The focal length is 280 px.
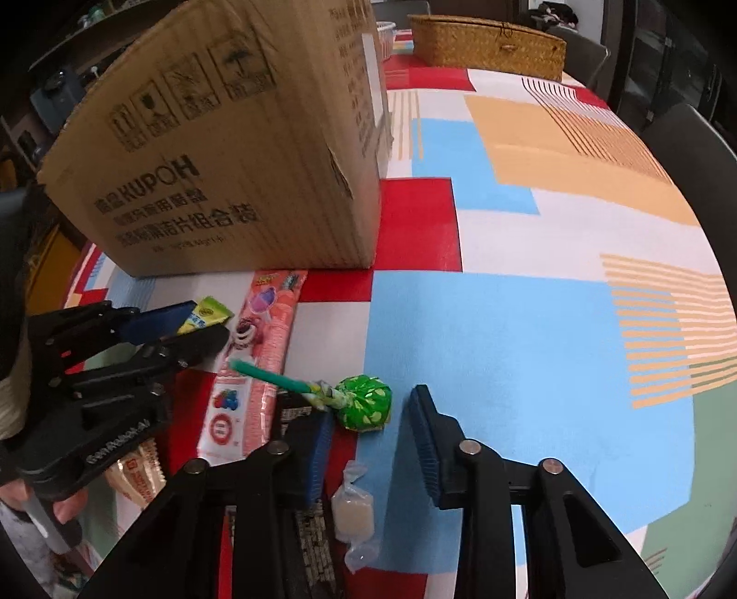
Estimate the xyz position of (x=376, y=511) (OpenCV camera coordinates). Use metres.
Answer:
(0.002, 0.087, 0.107)

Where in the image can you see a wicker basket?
(488, 39)

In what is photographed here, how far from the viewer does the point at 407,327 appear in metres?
0.142

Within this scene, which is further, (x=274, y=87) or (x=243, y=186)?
(x=243, y=186)

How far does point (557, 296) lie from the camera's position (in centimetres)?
13.6

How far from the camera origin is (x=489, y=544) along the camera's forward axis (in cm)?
4.2

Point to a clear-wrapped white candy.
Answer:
(352, 507)

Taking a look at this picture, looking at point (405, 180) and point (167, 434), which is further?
point (405, 180)

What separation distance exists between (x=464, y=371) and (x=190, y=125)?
0.157m

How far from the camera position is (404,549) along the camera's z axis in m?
0.096

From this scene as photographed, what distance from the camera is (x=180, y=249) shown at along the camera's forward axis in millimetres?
149

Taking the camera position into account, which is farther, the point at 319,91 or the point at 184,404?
the point at 184,404

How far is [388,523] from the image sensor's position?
10.3 centimetres

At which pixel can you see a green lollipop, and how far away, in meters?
(363, 403), 0.111 meters

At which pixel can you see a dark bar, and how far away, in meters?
(313, 529), 0.094 meters

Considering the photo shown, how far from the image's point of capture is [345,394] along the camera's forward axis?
0.112m

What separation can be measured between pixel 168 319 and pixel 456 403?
0.169 m

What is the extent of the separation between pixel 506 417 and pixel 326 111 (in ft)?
0.468

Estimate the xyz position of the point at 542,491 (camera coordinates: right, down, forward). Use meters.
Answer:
(0.047, 0.048, 0.057)

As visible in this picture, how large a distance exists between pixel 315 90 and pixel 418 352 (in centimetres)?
11.8

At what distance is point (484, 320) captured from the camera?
13.7 centimetres
